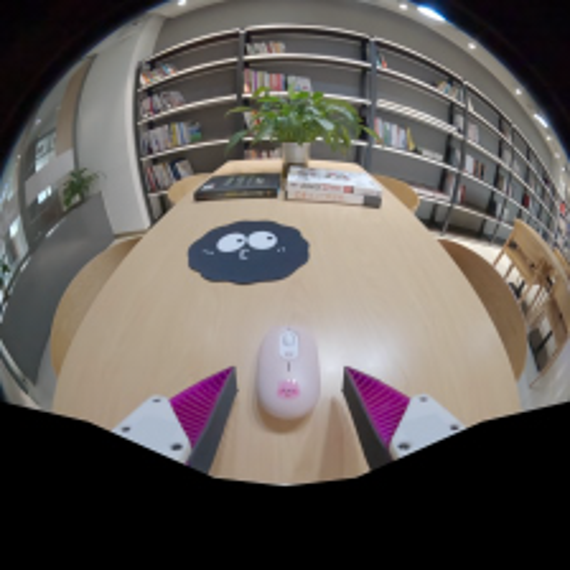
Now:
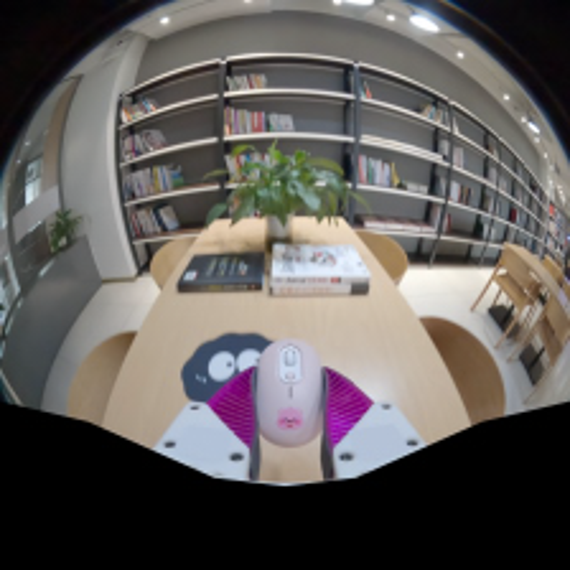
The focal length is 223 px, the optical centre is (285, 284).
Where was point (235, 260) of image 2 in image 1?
[252, 177]
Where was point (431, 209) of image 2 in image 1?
[446, 178]
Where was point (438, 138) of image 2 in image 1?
[454, 113]
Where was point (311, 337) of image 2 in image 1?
[324, 227]
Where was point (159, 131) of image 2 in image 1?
[177, 91]
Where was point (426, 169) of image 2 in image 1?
[441, 139]
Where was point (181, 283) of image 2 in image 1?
[198, 192]
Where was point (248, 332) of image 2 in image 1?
[261, 220]
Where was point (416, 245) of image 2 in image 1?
[429, 211]
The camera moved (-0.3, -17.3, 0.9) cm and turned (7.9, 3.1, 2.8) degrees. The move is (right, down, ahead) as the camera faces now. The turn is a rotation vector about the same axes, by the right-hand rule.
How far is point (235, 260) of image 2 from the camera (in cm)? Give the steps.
In image 1: (252, 177)
Lens distortion: too large to triangulate
Estimated depth ≈ 68.2 cm
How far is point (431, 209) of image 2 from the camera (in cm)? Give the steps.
In image 1: (446, 178)
Lens distortion: too large to triangulate
Estimated depth ≈ 212.2 cm
